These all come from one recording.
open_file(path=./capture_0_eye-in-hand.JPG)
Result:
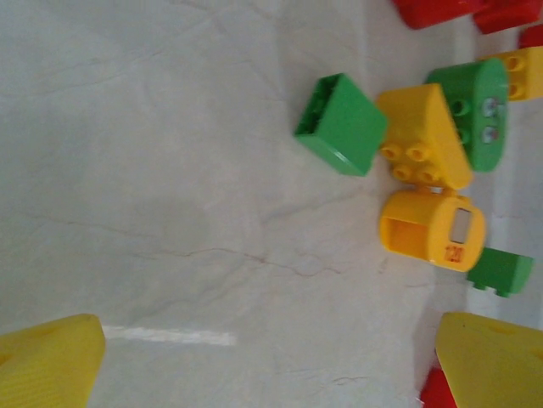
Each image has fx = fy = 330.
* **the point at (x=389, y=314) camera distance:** 8 in
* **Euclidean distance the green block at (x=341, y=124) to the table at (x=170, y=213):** 3 in
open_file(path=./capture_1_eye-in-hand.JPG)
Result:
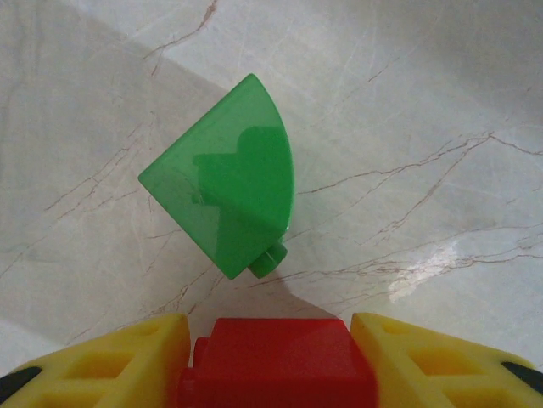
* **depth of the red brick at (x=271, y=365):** 3 in
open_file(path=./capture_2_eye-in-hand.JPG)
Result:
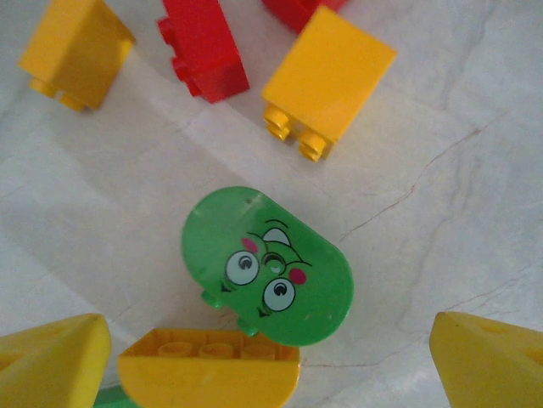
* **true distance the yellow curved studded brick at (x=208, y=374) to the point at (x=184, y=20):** 5 in
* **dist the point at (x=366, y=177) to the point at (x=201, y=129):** 3 in
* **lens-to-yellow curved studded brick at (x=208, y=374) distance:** 4 in
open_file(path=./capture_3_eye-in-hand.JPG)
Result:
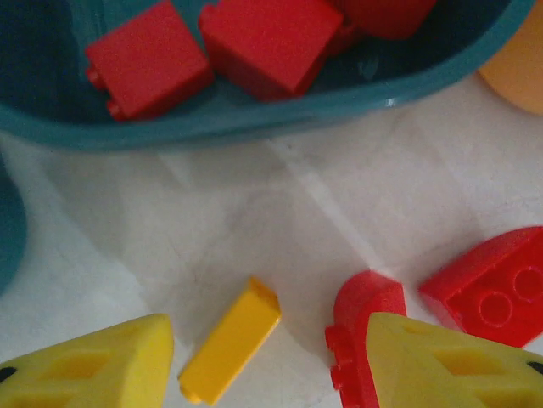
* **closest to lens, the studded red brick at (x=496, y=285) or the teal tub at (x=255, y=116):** The teal tub
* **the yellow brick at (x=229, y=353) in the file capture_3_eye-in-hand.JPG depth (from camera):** 4 in
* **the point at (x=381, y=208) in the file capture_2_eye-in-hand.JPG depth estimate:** 6 in
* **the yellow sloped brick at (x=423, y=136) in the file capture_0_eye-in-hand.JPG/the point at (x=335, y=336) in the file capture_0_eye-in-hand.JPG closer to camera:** The yellow sloped brick at (x=423, y=136) in the file capture_0_eye-in-hand.JPG
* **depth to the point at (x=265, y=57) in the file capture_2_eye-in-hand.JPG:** 6 in
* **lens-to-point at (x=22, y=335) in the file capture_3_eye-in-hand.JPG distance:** 5 in
